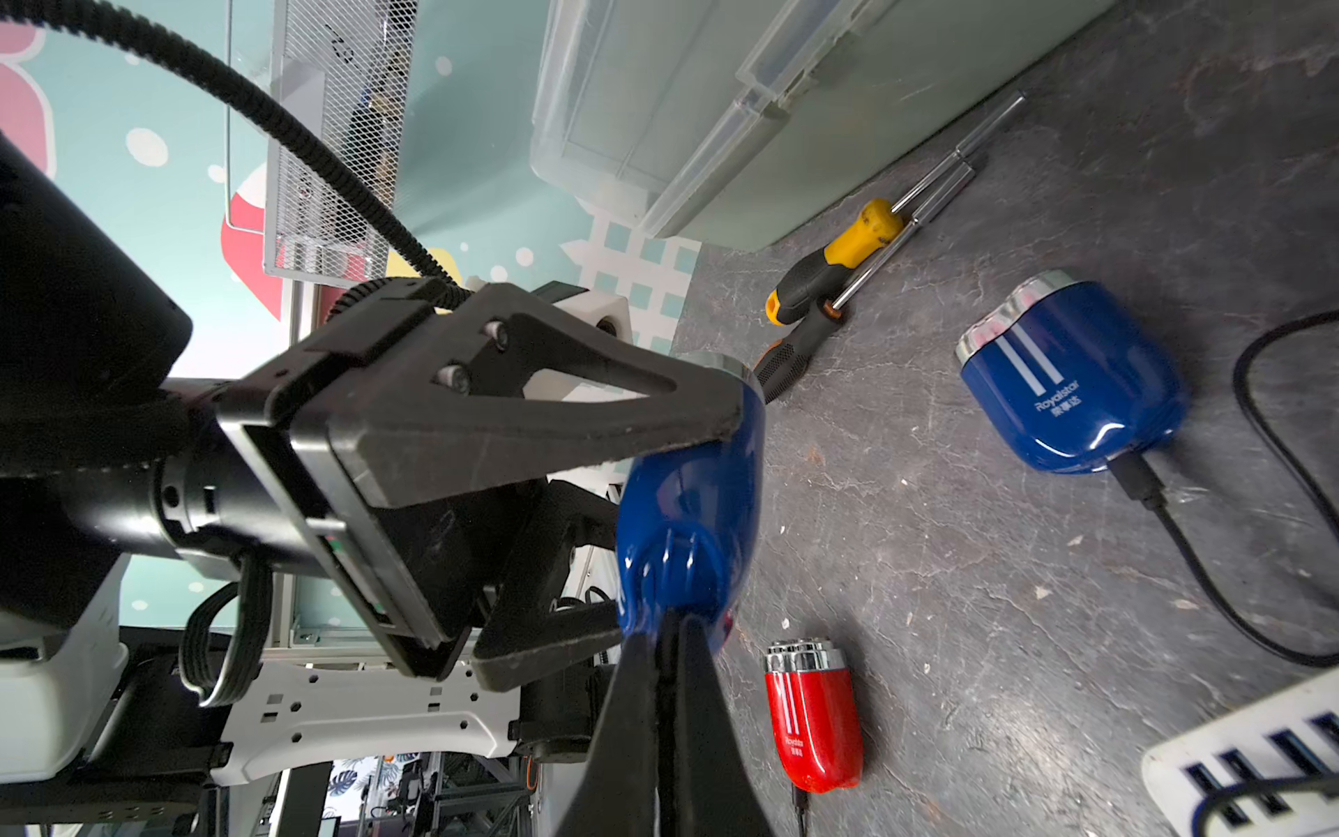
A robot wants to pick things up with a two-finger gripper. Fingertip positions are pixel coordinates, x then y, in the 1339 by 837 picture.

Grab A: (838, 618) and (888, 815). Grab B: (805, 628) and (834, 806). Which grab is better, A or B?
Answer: B

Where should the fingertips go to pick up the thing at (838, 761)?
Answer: [[811, 625], [848, 809]]

